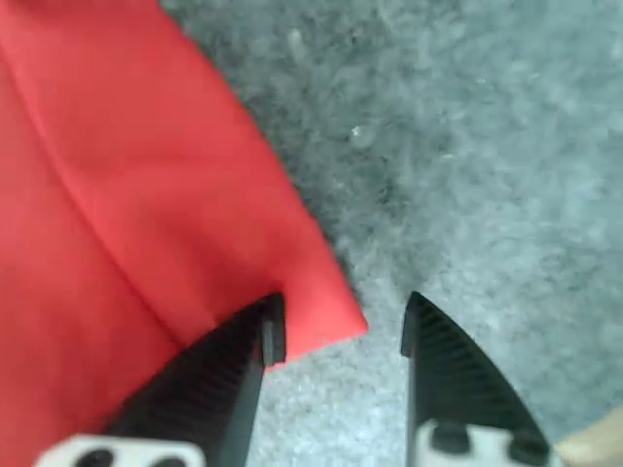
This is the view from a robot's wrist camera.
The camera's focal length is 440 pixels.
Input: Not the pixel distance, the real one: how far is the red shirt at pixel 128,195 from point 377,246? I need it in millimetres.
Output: 75
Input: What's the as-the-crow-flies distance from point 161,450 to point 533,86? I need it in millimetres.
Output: 126
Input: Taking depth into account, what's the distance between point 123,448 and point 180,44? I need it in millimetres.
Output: 93
